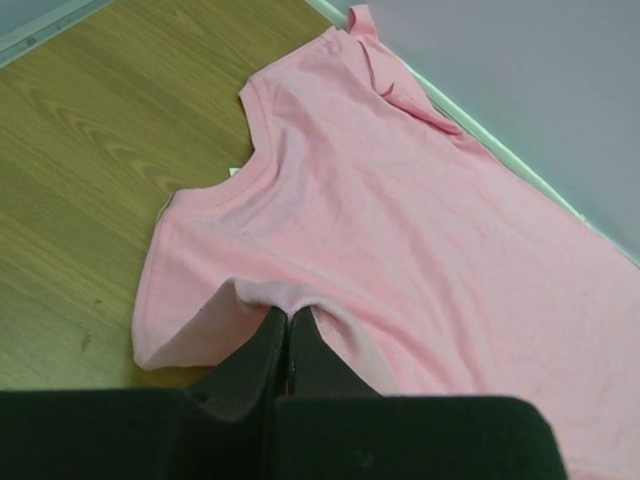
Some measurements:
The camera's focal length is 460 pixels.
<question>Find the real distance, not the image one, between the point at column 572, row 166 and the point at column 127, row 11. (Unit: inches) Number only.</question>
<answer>21.3</answer>
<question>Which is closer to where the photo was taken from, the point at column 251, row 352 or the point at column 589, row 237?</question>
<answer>point at column 251, row 352</answer>
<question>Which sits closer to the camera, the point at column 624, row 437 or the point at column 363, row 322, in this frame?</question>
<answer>point at column 363, row 322</answer>
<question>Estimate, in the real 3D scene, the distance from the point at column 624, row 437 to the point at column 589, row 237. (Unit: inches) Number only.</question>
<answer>9.9</answer>
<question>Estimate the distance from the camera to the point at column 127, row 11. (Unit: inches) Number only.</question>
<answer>16.1</answer>
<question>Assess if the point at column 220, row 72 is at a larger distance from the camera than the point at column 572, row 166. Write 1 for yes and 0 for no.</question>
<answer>0</answer>
